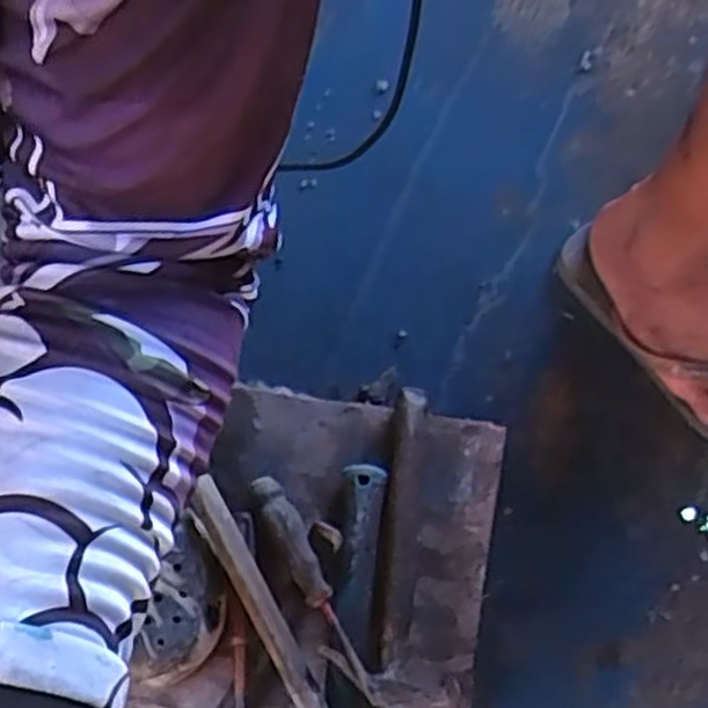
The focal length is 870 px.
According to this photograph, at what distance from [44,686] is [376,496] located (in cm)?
46.8

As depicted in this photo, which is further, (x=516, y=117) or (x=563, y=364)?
(x=516, y=117)

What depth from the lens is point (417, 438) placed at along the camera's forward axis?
0.710 metres

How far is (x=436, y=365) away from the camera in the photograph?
840mm

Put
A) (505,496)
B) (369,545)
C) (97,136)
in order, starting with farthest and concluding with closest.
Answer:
(505,496) → (369,545) → (97,136)

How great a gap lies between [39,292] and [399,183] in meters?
0.639

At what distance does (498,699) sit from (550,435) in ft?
0.747

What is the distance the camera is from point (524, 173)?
0.841 metres

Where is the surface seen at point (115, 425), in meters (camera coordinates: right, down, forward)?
(-0.080, 0.024, 0.287)

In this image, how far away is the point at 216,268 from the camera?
1.070ft

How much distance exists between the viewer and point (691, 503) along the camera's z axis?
29.31 inches

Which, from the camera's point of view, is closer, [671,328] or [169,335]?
[169,335]

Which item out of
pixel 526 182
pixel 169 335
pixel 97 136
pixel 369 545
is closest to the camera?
pixel 97 136

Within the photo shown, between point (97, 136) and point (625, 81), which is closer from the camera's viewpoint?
point (97, 136)

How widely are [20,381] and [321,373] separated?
63.0 cm

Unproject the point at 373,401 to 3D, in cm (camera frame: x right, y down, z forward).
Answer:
(1.6, 4.2, 75.0)

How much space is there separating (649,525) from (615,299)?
0.650 feet

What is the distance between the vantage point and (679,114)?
2.791 ft

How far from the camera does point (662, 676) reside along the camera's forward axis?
2.319 feet

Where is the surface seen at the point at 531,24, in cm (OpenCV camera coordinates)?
(17.0, -31.5, 89.6)

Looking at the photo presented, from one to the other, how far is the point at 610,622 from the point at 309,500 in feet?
0.887

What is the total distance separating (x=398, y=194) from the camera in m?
0.917

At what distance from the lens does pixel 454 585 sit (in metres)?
0.699
